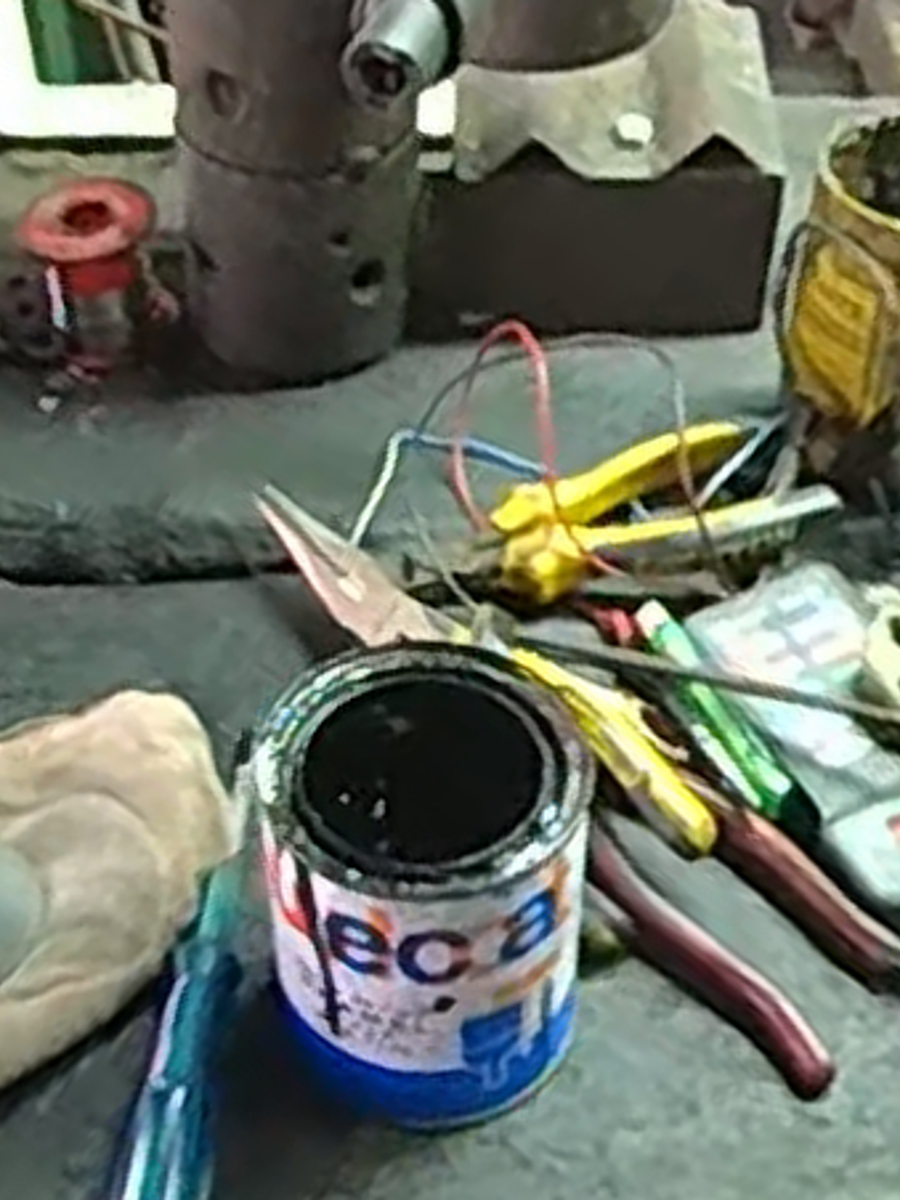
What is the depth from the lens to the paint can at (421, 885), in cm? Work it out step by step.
Opposite edges: (421, 643), (421, 1127)
True size parallel to the image plane ≈ 13.0 cm
Apparent size = 1127 - 643 = 484 px
Focal length ≈ 1870 px
Depth = focal length × true size / apparent size = 1870 × 13.0 / 484 = 50.2 cm
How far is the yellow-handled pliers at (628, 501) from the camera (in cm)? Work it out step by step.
Opposite edges: (413, 581), (837, 493)
True size parallel to the image plane ≈ 14.5 cm
Apparent size = √((837 - 413)² + (581 - 493)²) = 433 px
Depth = focal length × true size / apparent size = 1870 × 14.5 / 433 = 62.6 cm
